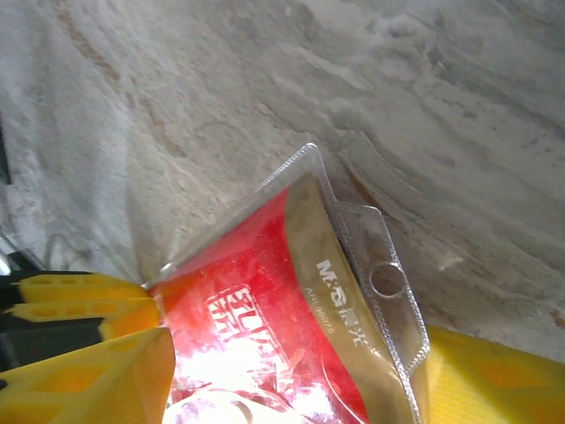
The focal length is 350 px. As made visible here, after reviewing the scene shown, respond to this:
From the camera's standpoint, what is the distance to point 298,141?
11.3cm

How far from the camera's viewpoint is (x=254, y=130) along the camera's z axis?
0.123 meters

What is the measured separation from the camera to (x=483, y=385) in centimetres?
6.2

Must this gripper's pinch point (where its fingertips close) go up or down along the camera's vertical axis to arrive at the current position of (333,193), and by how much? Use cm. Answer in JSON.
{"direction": "up", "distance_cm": 4.1}

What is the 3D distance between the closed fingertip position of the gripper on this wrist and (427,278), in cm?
4.4

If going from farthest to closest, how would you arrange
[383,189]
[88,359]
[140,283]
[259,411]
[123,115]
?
[140,283] → [123,115] → [259,411] → [383,189] → [88,359]

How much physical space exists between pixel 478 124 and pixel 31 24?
244mm

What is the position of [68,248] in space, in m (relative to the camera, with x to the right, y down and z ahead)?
(-0.167, 0.028, 0.264)

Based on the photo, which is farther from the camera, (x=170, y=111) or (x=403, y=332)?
(x=170, y=111)

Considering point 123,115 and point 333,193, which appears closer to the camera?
point 333,193

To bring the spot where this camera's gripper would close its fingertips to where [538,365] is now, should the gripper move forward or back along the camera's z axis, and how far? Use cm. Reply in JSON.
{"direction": "back", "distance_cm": 2.6}

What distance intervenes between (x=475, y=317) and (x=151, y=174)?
0.485 feet

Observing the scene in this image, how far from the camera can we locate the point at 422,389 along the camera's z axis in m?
0.081

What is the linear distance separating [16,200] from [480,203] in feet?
1.206

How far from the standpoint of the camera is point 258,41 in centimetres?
11.1

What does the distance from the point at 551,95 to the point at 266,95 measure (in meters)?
0.077

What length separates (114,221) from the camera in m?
0.206

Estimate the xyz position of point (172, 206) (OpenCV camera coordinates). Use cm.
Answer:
(-5.4, -0.3, 16.6)

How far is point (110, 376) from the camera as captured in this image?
0.066 m

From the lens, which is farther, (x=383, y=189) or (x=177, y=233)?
(x=177, y=233)

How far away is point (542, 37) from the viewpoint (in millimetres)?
70

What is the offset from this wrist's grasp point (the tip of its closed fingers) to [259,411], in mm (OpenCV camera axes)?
(-10, 39, 35)

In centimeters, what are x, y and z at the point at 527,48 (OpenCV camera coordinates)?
(5.1, -3.5, 7.2)

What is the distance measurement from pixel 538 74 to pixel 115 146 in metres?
0.181

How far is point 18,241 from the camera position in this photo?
34.0 centimetres

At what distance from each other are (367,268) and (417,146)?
0.039 metres

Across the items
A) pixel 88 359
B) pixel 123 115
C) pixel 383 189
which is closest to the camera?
pixel 88 359
